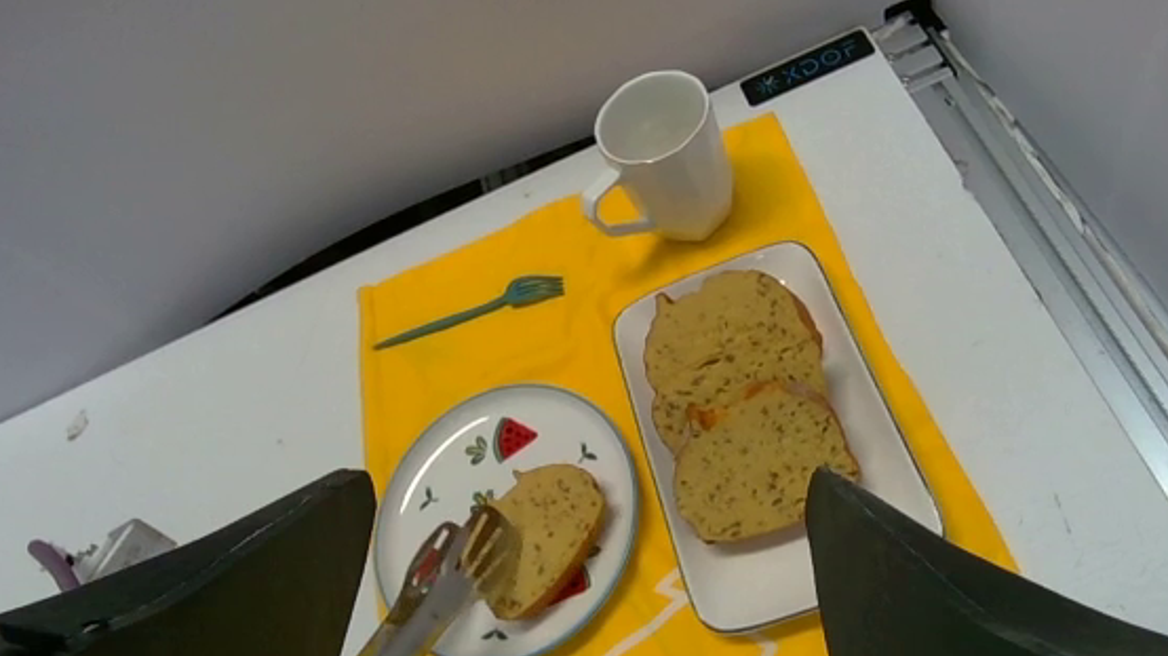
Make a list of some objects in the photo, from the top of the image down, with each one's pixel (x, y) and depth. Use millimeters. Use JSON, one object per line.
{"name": "white mug", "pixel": [658, 136], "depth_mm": 606}
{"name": "teal fork", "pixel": [521, 292], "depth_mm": 686}
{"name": "bread slice", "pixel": [732, 311], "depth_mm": 568}
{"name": "bread slice", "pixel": [724, 380], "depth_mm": 528}
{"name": "bread slice", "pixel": [747, 475], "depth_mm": 504}
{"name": "bread slice", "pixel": [557, 511], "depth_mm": 555}
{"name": "white rectangular tray", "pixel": [766, 581], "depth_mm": 503}

